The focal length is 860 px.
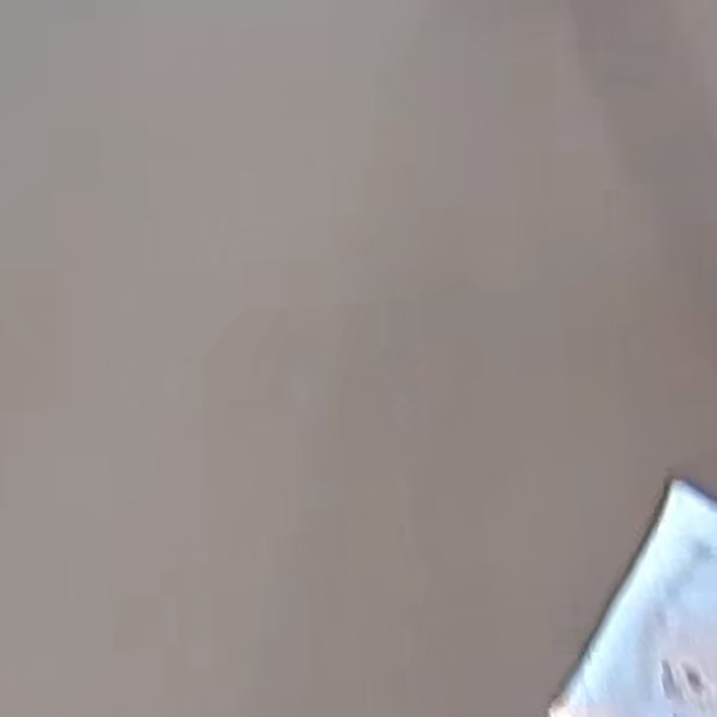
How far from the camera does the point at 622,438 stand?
0.555 meters

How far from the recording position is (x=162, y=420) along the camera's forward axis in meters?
0.543

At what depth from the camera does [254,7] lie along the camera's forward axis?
82.2 centimetres

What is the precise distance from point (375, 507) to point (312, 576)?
5.8cm

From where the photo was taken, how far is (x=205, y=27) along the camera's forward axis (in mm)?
830

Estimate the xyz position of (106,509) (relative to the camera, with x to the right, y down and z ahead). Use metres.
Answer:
(-0.154, 0.092, 0.530)

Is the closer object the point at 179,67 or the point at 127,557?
the point at 127,557

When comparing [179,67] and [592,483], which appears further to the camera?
[179,67]

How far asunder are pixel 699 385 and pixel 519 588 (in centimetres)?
17.3

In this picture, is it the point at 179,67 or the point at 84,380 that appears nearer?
the point at 84,380

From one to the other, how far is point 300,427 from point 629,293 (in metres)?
0.229

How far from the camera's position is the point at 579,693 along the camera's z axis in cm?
50.9

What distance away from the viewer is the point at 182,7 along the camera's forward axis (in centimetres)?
81.3

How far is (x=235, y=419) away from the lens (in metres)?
0.553

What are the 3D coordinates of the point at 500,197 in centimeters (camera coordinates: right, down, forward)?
(9.0, -10.2, 53.7)

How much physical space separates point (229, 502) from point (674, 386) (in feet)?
0.965

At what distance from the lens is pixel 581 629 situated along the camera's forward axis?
53.0cm

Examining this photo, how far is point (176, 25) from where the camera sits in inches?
32.49

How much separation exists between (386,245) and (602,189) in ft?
0.459

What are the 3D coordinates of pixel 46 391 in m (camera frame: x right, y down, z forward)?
(-0.191, 0.020, 0.531)

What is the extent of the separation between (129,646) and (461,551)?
207mm
